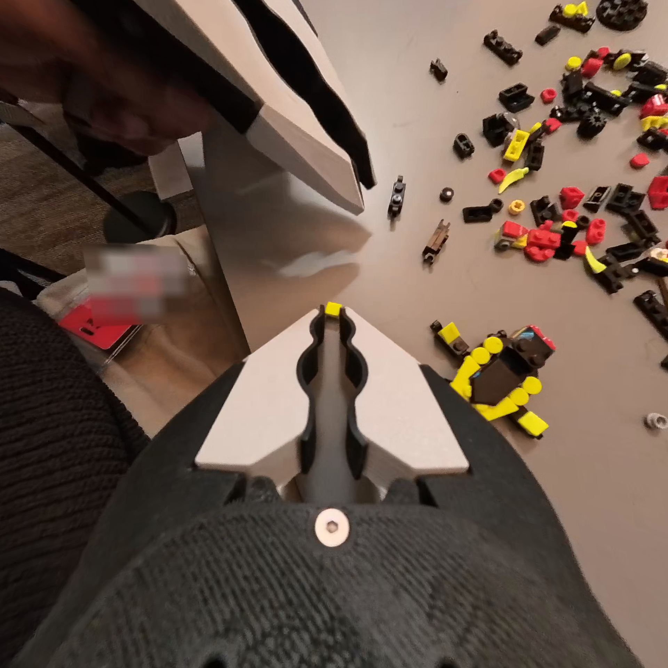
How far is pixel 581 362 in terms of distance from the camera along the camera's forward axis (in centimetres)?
15.0

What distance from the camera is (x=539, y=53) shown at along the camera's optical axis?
0.645ft

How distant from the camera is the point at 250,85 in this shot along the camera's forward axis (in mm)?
94

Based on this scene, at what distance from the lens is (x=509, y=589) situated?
43mm

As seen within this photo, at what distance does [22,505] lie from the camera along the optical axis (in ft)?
0.365

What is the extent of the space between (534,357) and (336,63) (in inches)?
9.25

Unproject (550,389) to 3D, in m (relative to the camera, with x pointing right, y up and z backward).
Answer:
(0.114, -0.029, -0.148)

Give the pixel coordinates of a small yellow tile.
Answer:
[333,310]

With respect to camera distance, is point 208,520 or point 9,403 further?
point 9,403

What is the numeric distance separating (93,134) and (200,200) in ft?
0.181

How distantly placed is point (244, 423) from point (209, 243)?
0.178 metres

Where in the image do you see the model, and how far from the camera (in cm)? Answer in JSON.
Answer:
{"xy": [500, 376], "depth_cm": 12.8}

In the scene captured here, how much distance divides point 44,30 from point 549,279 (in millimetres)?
237

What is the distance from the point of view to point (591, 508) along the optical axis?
13.5cm

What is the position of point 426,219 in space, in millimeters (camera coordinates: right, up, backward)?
(57, 71, -172)

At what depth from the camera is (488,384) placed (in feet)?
0.418

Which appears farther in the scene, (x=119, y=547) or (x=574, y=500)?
(x=574, y=500)

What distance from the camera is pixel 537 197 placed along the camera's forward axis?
173mm

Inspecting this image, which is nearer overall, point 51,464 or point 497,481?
point 497,481
